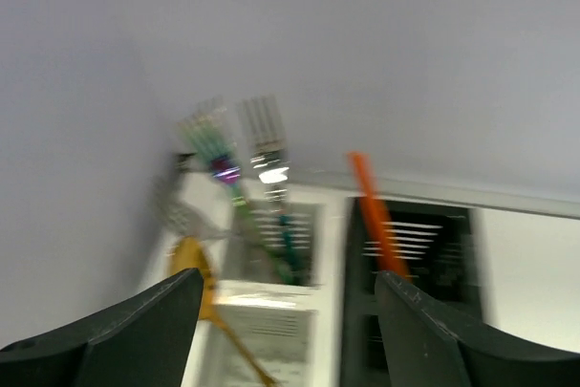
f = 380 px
How far left/right must the TCP travel to sit in line with the orange-red chopstick at pixel (x=377, y=225)? Roughly is fine. Answer: Right: 0.06m
how far left-right is the black container at pixel (x=355, y=382) relative to the hand
Roughly is fine. Answer: Right: 0.04m
Does the white container at pixel (x=328, y=325) lie left or right of the jaws? Answer: Right
